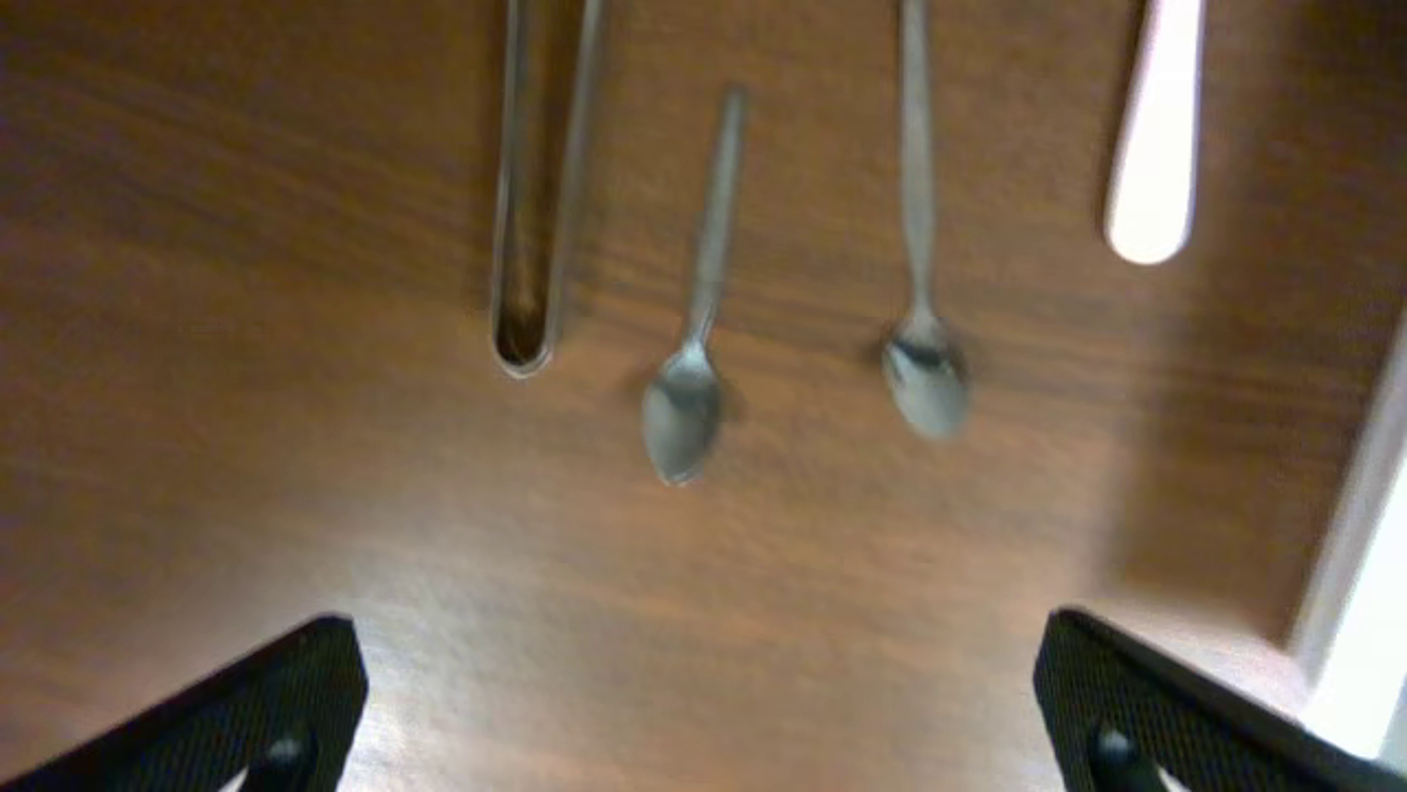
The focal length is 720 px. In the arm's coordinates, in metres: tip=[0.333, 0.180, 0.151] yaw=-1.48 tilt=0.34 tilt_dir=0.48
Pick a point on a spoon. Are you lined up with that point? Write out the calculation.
Spoon: at (687, 392)
Where the gripper would land: (762, 429)
Offset right in the picture: about -0.027 m
Offset up in the picture: about 0.012 m
Picture right, in the arm's axes = (cos(yaw), sin(yaw)) = (cos(-1.48), sin(-1.48)) = (0.091, -0.996)
Picture up, in the arm's axes = (-sin(yaw), cos(yaw)) = (0.996, 0.091)
Move = offset right * picture right + offset up * picture up = -0.027 * (0.091, -0.996) + 0.012 * (0.996, 0.091) = (0.009, 0.028) m
New position = tip + move = (0.333, 0.180) + (0.009, 0.028) = (0.342, 0.208) m
Distance to move = sqrt(0.009^2 + 0.028^2) = 0.029 m
Lined up (within 0.02 m)? 0.029 >= 0.02, so no
